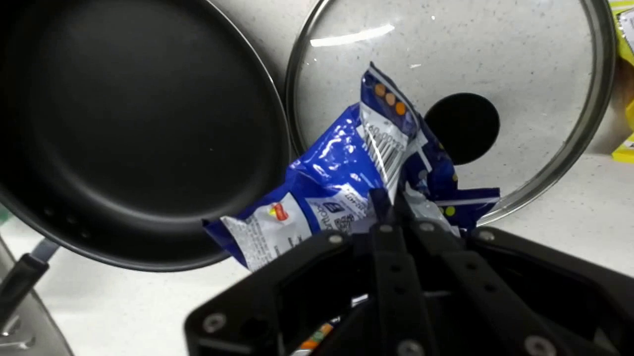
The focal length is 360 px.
Q: Is it more than 450 millimetres from the camera to the black pan located at (143, 124)?
A: No
Q: Is it more than 510 millimetres from the camera to the spot at pixel (520, 209)?
A: No
Q: Is it more than 820 millimetres from the camera to the spot at pixel (159, 97)?
A: No
Q: Is it more than 700 millimetres from the camera to the spot at pixel (574, 203)?
A: No
Q: Is it more than 60 millimetres from the camera to the spot at pixel (425, 245)?
A: Yes
Q: Is it more than 200 millimetres from the camera to the spot at pixel (417, 232)?
A: No
